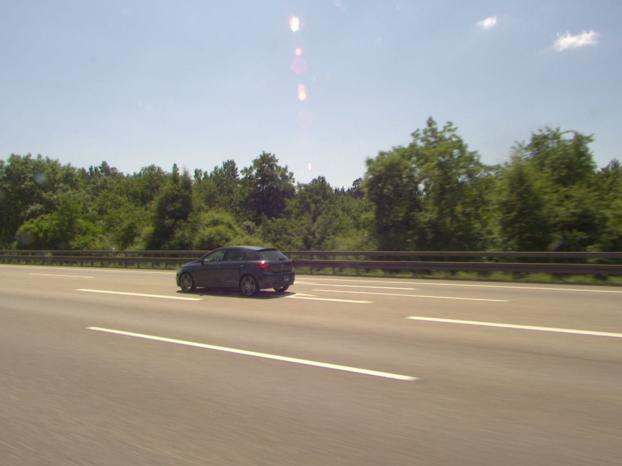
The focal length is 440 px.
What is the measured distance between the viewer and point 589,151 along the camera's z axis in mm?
23260

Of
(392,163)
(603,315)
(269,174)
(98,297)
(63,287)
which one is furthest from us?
(269,174)

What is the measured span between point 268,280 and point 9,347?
679 centimetres

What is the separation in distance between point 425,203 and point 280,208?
54.8m

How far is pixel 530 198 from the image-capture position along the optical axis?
75.7 ft

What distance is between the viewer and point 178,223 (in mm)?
35624

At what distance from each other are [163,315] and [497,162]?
22.3 m

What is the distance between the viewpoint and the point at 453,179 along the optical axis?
29.4m

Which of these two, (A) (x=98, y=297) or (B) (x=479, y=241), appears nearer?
(A) (x=98, y=297)

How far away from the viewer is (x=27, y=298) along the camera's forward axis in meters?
12.4

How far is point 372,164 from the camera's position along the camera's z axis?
26131 mm

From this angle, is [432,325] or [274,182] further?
[274,182]

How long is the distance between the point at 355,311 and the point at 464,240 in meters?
14.5

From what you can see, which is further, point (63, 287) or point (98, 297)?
point (63, 287)

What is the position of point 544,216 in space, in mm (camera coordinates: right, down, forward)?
(10785, -721, 20266)

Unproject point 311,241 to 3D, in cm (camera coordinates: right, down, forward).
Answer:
(5, 55, 2883)

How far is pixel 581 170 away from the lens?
2491 centimetres

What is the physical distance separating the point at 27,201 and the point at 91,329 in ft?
187

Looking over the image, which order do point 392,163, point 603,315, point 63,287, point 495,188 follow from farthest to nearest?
1. point 392,163
2. point 495,188
3. point 63,287
4. point 603,315

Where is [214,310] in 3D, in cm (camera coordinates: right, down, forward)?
(-220, 171, 1005)

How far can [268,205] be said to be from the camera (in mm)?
76141

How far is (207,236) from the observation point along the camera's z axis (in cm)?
3221

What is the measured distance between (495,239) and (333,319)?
16.9 m
